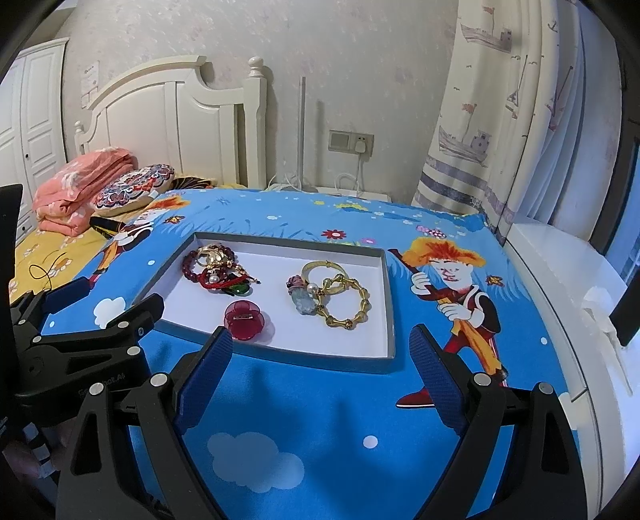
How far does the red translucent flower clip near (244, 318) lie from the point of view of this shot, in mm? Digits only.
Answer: 236
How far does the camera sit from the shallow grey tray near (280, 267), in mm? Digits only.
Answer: 336
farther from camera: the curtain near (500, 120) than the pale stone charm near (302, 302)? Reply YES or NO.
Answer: YES
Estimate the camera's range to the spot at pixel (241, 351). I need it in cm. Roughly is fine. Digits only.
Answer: 22
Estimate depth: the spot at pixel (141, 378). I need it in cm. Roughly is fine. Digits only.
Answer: 8
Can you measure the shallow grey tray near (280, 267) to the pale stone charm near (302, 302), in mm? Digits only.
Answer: 82
